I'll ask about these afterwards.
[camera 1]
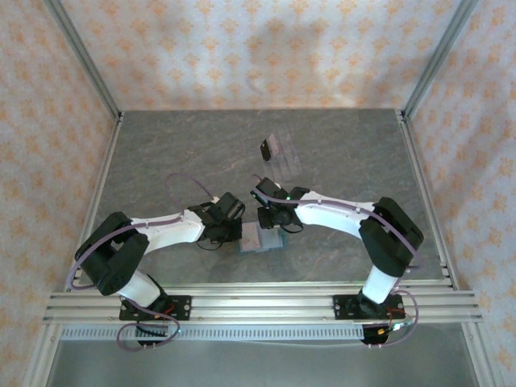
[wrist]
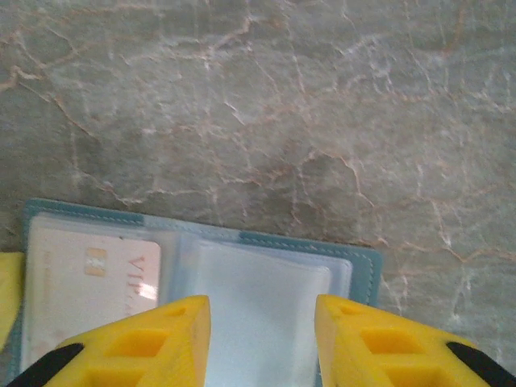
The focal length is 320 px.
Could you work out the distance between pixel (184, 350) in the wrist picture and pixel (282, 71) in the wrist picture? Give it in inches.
About 4.1 in

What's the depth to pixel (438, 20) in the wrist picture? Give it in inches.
About 4.7 in

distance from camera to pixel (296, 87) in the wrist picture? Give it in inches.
About 5.0 in

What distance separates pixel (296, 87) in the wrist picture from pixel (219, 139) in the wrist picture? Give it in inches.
About 1.5 in

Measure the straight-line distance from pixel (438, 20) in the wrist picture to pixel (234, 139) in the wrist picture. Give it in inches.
About 3.5 in

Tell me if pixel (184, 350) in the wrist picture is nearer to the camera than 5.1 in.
Yes

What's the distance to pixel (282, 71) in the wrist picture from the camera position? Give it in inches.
About 5.0 in

